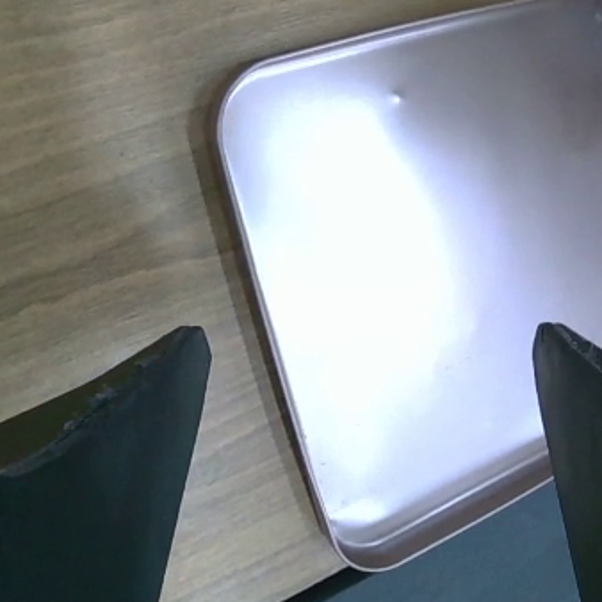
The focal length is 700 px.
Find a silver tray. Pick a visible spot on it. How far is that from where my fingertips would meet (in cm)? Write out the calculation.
Where the fingertips would meet: at (367, 343), depth ≈ 14.9 cm
Silver tray: at (447, 184), depth ≈ 25.8 cm
Forward = object depth - fingertip depth = 25.8 - 14.9 = 10.9 cm
Right of the fingertips ≈ 2.8 cm
Down from the fingertips ≈ -4.6 cm
Straight-line distance = sqrt(forward^2 + right^2 + down^2) = sqrt(10.9^2 + 2.8^2 + (-4.6)^2) = 12.2 cm
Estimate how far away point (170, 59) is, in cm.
20.8
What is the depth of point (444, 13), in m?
0.248
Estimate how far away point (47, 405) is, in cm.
10.1
